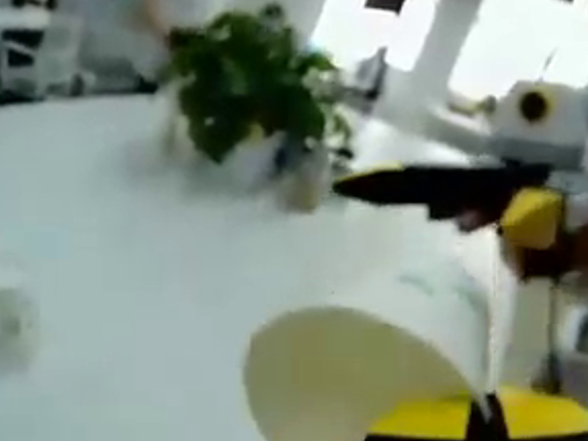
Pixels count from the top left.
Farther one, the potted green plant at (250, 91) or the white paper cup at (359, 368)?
the potted green plant
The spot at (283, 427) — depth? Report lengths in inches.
4.6in
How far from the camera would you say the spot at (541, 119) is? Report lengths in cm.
25.9cm
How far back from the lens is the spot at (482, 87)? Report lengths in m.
4.656m
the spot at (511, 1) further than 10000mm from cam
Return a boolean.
false
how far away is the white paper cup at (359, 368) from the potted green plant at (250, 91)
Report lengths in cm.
66.6cm
